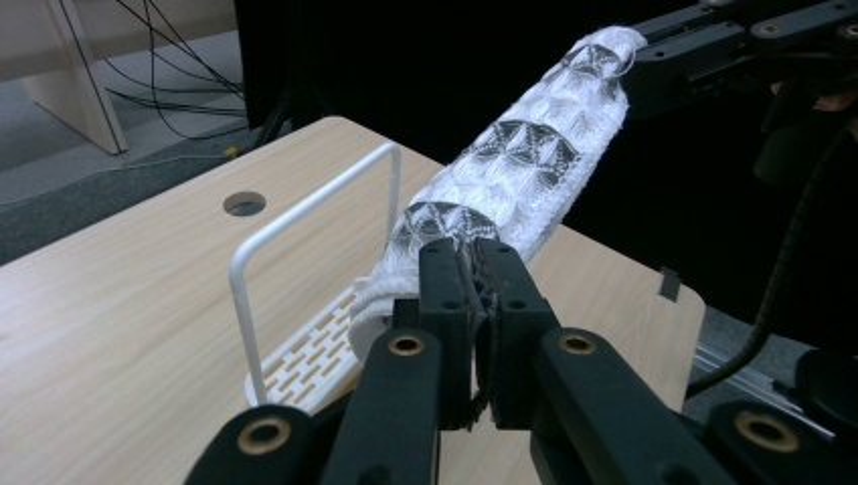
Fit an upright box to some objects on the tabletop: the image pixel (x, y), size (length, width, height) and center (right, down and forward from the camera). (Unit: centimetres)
white metal rack: [316, 362]; [24.4, 9.4, 3.9]; [-9.8, 6.2, 41.1] cm

